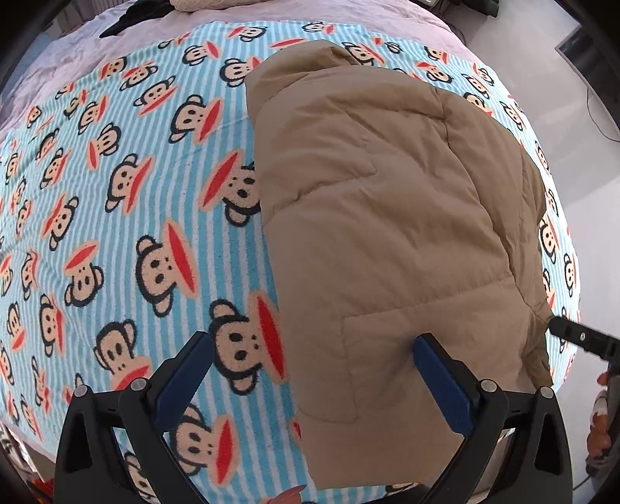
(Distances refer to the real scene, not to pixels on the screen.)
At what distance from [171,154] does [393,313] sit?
0.27 m

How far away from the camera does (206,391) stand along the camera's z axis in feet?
0.56

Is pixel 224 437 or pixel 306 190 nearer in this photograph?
pixel 306 190

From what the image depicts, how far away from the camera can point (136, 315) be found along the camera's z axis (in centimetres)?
17.7

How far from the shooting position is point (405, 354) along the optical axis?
103 mm

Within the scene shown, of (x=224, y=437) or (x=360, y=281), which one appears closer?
(x=360, y=281)

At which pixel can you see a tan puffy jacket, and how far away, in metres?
[387,232], 0.111 metres

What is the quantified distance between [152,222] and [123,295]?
0.258 ft

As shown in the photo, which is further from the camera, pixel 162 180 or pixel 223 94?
pixel 223 94

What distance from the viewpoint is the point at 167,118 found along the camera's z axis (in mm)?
223

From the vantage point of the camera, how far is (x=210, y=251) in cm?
20.1

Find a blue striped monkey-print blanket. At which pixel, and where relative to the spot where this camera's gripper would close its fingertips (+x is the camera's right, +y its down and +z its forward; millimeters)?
[135, 193], offset (-193, -112, 71)

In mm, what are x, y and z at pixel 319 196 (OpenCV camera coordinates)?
(4, -35, 119)

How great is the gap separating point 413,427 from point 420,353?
0.05 metres

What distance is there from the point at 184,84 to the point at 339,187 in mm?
317

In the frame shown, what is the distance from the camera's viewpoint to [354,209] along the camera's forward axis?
113 millimetres

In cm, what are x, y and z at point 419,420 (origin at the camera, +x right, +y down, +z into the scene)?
(5.7, 8.2, 9.8)

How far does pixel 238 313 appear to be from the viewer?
192 mm

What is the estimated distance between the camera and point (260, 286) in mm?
200
